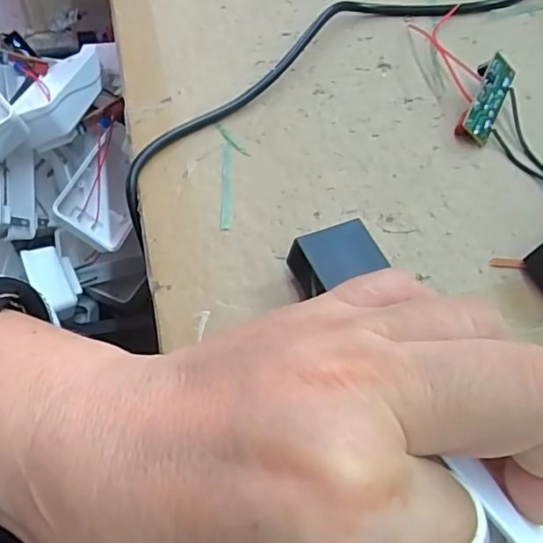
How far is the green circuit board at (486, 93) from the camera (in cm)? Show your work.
Edges: (506, 59), (471, 139)
Actual span ≈ 4.1 cm
Apparent span = √((506 − 471)² + (139 − 59)²) = 87 px
Focal length ≈ 540 px
Distance from the camera = focal length × actual span / apparent span = 540 × 4.1 / 87 = 25.4 cm
